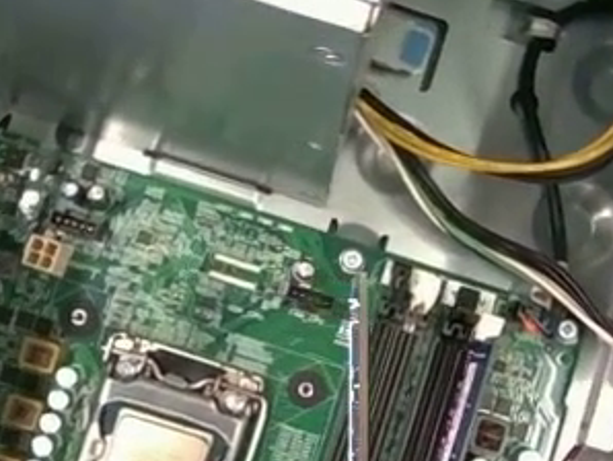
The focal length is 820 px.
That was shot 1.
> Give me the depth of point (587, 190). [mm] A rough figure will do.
278mm
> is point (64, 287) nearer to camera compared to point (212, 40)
No
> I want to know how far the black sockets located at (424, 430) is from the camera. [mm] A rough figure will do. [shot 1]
248mm
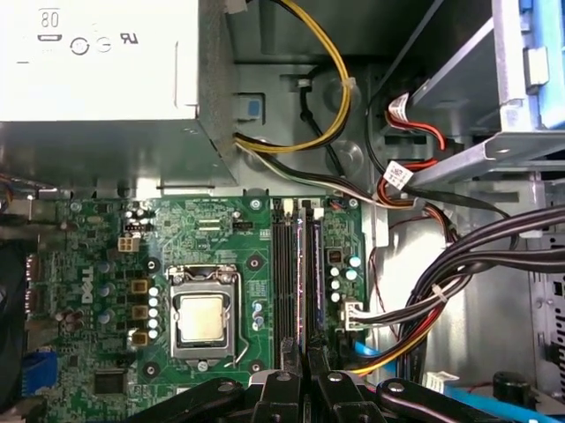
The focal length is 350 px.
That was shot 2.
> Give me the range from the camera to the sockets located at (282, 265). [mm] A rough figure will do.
253mm
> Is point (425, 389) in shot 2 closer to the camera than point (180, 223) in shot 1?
Yes
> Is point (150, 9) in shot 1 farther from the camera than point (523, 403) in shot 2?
No
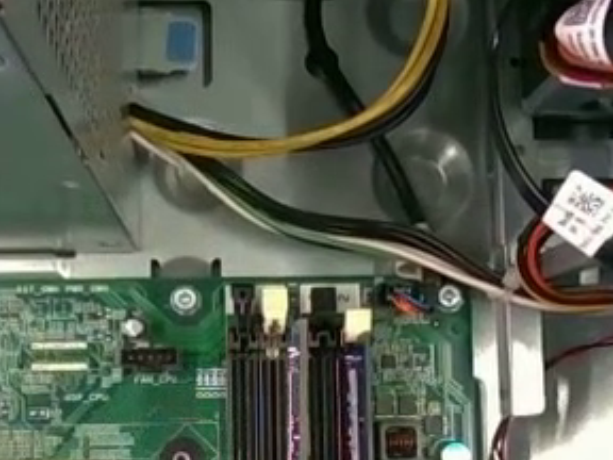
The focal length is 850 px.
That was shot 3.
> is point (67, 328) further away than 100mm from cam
Yes
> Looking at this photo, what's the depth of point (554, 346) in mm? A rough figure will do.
250mm
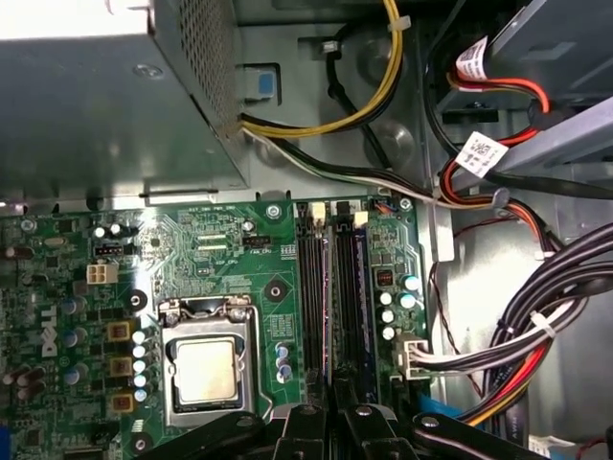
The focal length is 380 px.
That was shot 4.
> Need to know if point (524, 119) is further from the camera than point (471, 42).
Yes
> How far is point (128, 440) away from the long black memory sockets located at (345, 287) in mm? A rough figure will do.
140mm
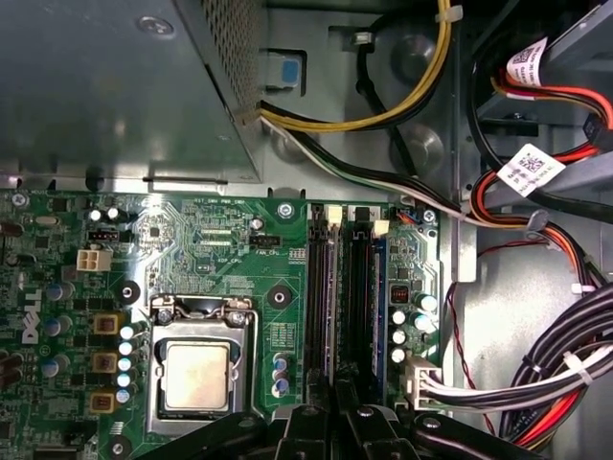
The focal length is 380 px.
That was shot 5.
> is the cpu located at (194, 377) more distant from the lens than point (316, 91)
No
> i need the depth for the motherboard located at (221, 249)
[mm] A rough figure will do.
190mm
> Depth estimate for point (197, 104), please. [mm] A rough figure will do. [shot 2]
120mm
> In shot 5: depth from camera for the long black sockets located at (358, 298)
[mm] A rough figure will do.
180mm
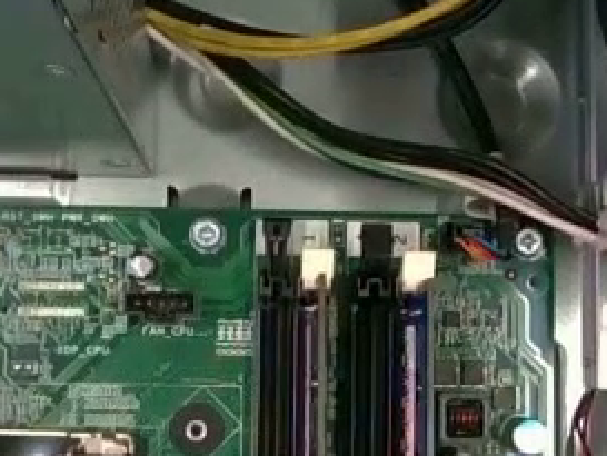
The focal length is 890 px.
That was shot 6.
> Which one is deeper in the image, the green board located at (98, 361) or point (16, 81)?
The green board located at (98, 361)
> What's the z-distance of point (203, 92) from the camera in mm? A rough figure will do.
213mm
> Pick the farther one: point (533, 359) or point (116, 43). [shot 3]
Point (533, 359)
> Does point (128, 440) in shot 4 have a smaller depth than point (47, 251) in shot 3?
Yes
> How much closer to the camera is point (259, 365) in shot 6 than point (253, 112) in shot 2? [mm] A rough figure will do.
84mm
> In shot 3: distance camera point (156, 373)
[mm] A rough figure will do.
224mm
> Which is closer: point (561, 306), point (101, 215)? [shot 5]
Point (101, 215)
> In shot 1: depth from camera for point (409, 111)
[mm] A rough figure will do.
281mm
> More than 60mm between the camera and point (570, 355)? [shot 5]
Yes
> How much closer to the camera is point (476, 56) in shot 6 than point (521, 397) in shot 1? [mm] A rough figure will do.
36mm
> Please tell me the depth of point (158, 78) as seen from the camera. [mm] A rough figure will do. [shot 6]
213mm
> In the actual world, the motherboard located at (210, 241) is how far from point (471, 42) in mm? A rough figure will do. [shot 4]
156mm
